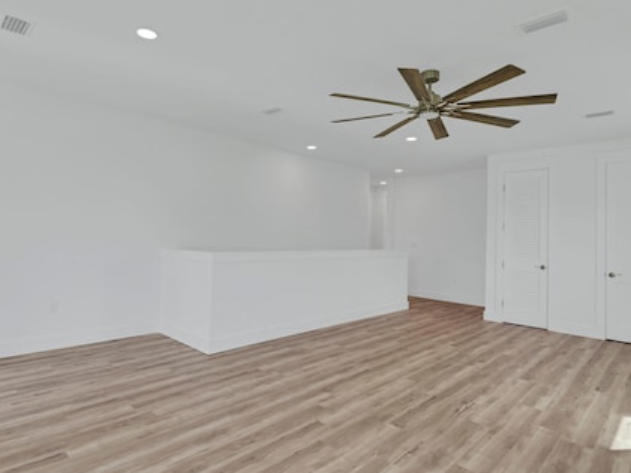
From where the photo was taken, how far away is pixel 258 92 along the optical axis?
385 cm

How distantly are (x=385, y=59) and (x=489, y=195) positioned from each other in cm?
402

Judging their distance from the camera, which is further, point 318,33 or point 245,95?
point 245,95

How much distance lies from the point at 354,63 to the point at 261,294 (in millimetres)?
2738

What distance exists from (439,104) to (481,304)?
18.4 ft

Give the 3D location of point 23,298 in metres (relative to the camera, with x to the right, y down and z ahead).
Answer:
(-2.99, 0.64, 3.87)

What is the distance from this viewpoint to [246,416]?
2672 mm

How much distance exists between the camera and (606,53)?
2.84 meters

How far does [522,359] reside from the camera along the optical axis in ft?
13.4

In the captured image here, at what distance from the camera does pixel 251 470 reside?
6.77 ft

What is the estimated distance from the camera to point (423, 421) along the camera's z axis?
2658 millimetres

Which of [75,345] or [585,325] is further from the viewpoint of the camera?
[585,325]

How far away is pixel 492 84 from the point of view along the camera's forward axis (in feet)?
8.10

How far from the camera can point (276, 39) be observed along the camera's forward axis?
9.18 feet

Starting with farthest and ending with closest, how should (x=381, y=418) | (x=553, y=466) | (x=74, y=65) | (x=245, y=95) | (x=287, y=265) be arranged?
(x=287, y=265) > (x=245, y=95) > (x=74, y=65) > (x=381, y=418) > (x=553, y=466)

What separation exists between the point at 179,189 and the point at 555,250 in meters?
5.39

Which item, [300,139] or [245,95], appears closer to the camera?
[245,95]

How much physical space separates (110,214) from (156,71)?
1.90 m

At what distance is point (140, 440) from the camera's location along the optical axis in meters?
2.33

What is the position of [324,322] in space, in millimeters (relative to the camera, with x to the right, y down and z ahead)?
(123, 1208, 5318)

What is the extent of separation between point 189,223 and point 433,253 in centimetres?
537

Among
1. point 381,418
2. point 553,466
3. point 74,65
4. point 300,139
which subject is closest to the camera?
point 553,466

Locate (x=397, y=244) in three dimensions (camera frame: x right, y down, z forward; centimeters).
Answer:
(196, 20, 905)
